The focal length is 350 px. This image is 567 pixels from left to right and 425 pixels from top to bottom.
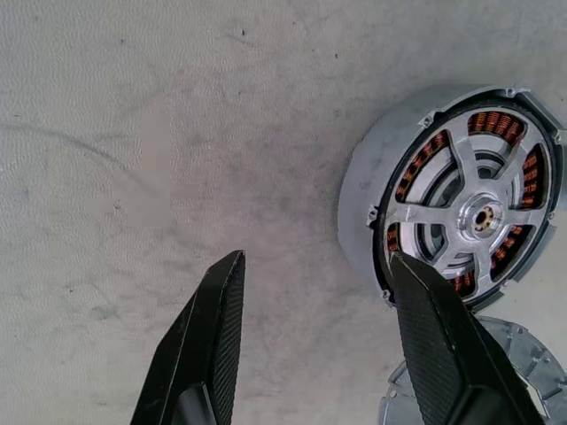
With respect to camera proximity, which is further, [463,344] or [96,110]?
[96,110]

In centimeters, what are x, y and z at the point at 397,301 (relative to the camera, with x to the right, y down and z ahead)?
(3.2, 2.4, 9.6)

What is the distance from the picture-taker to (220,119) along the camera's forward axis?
12.5 centimetres

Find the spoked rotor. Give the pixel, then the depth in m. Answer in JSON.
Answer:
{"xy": [477, 218], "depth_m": 0.148}

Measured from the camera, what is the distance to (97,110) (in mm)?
111

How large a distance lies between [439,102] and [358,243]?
6.2 cm

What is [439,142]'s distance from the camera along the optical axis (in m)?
0.133

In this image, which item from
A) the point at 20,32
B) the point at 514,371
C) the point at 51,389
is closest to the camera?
the point at 514,371

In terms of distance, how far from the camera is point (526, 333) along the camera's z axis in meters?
0.132

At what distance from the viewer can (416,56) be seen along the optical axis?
142 mm

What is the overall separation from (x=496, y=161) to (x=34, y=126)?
17.3 centimetres

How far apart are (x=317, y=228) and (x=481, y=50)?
10.8 cm

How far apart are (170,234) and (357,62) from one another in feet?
0.321

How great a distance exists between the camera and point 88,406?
0.144 meters

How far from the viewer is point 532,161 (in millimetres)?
155

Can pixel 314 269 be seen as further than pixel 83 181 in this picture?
Yes

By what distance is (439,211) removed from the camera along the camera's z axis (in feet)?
0.461

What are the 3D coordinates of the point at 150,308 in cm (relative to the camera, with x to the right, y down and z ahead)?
(-5.2, 3.9, 14.0)
